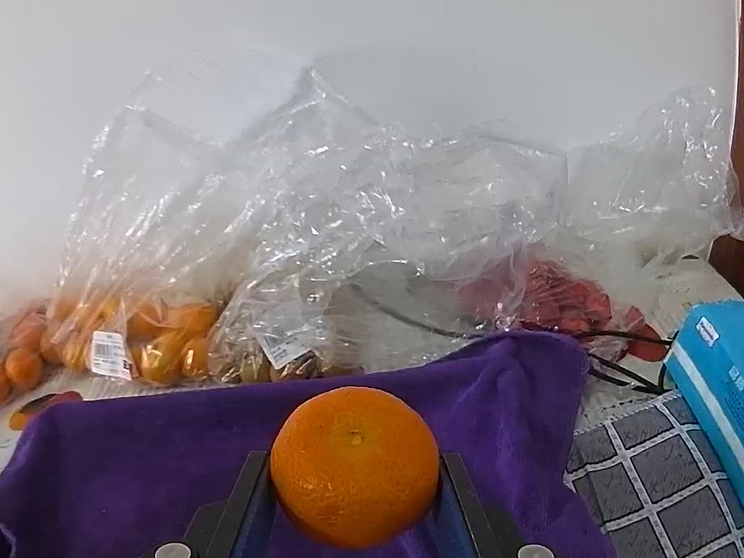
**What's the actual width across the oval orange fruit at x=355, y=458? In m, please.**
roughly 0.038 m

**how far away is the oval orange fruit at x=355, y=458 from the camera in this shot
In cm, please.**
About 10.1 cm.

